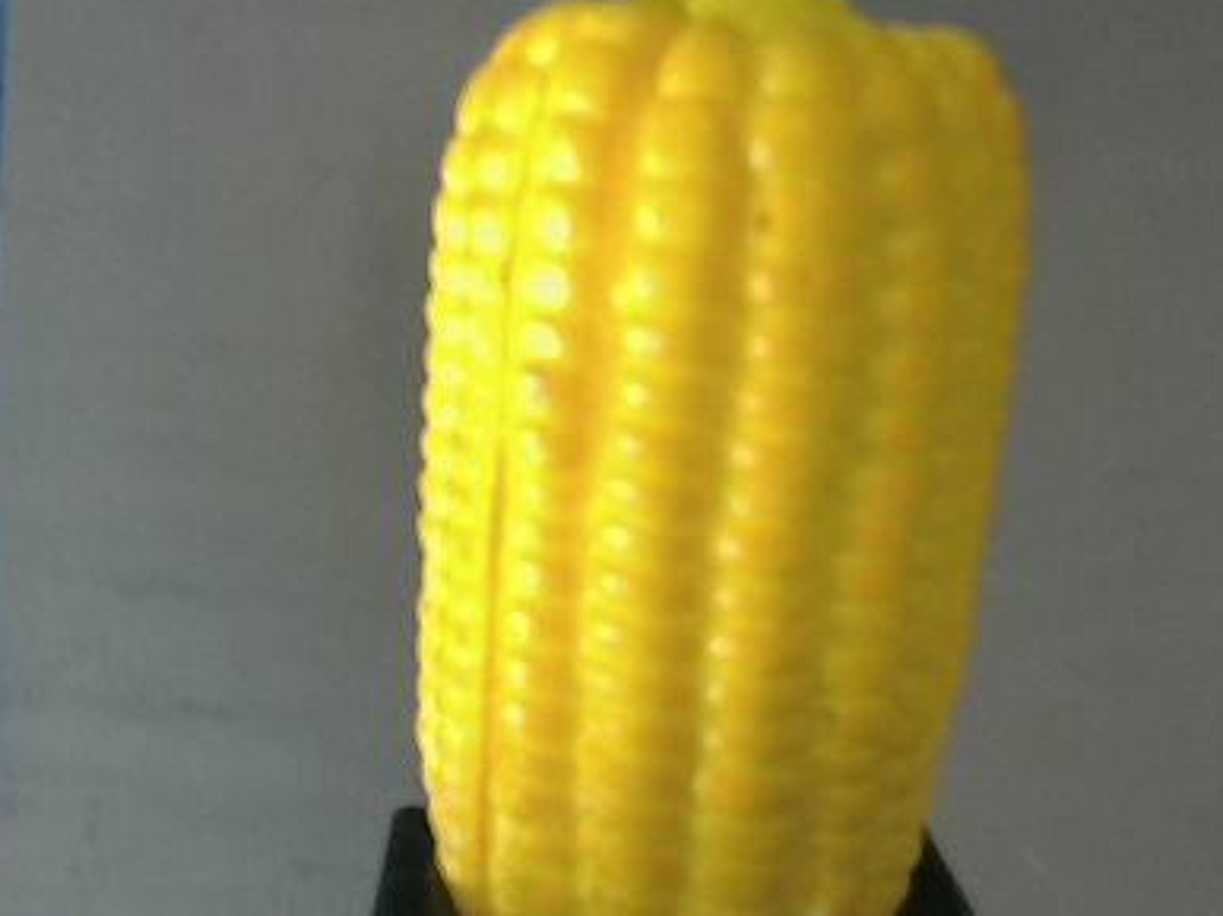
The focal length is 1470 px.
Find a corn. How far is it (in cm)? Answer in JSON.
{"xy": [733, 201], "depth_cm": 10.6}
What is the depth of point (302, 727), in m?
0.243
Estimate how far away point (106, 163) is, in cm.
21.5
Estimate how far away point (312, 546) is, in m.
0.233
